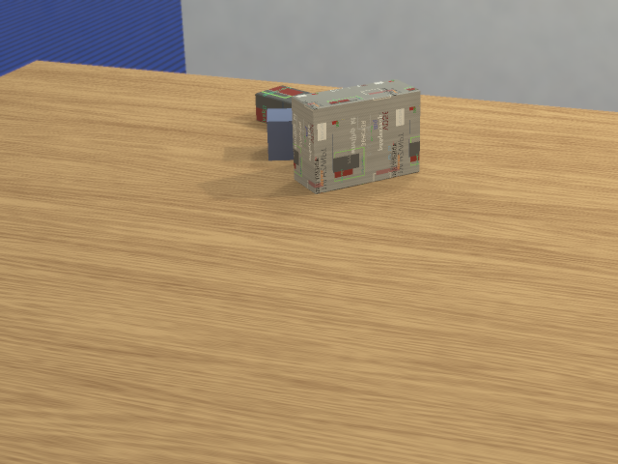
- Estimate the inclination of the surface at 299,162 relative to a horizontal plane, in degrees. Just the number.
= 90
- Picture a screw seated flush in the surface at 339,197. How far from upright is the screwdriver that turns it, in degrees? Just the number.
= 0
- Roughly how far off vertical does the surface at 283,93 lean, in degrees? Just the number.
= 90
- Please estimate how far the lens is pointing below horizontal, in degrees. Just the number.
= 24
